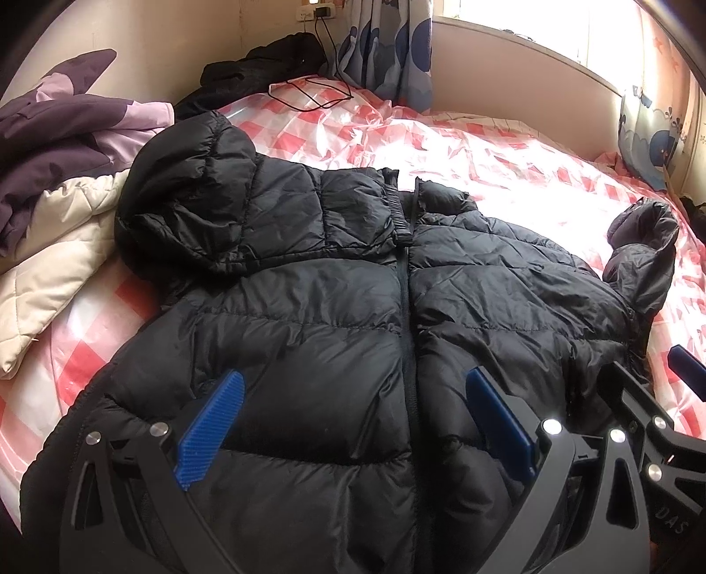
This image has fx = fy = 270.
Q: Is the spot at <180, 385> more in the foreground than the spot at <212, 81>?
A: Yes
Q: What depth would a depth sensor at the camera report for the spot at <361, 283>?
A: 23 cm
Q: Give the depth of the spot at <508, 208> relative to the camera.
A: 40 cm
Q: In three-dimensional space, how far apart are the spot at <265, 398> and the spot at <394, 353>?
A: 9 cm
